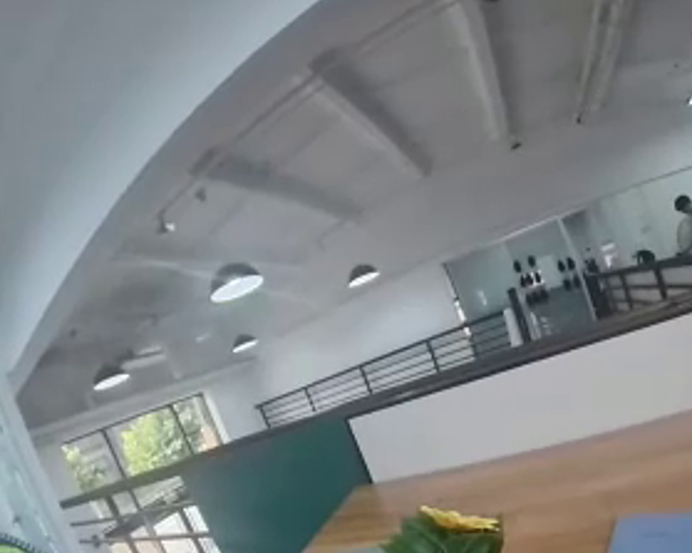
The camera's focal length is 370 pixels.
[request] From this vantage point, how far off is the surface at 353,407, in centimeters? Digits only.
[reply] 99.0
